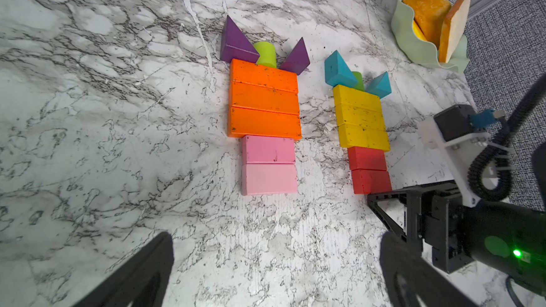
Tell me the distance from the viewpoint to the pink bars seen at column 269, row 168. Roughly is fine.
9 inches.
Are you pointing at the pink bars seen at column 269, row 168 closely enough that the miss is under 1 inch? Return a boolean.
False
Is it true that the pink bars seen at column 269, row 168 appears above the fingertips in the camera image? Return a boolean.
True.
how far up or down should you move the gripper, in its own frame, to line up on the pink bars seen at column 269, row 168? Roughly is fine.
Down 2 inches.
